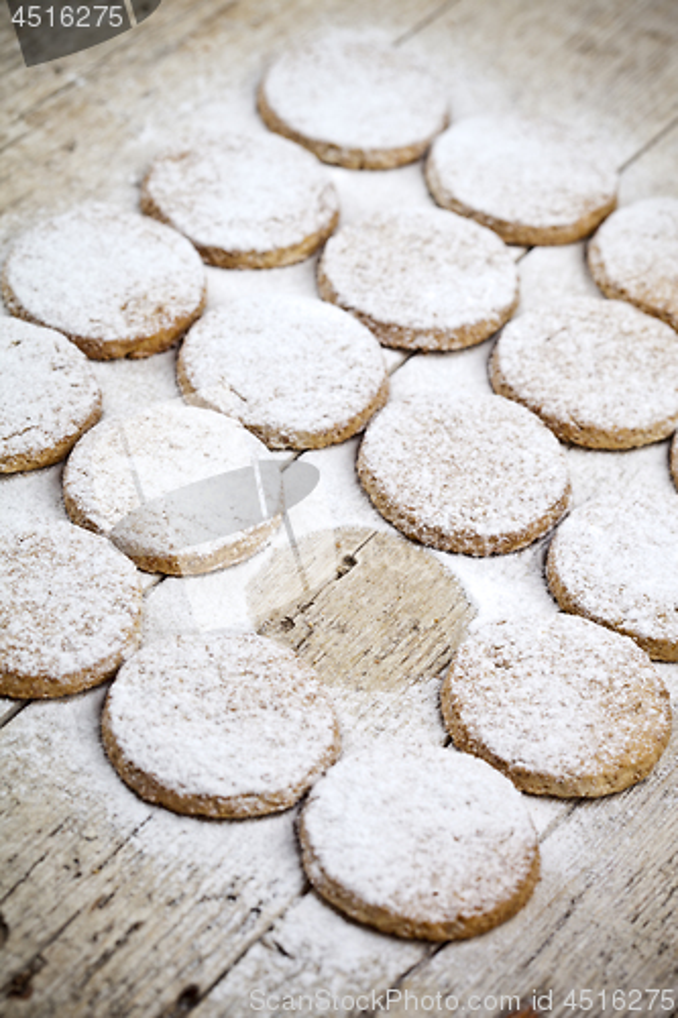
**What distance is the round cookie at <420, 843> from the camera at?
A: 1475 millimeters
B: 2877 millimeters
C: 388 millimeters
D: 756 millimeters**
C

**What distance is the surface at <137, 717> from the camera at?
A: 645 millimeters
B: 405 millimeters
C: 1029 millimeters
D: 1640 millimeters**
B

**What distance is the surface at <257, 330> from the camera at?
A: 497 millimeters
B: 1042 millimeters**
A

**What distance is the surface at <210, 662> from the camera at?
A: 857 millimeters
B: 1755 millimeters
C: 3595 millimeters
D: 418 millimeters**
D

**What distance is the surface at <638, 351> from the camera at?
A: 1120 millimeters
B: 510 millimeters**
B

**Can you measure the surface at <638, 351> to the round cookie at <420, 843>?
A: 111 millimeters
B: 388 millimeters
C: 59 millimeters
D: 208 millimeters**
D

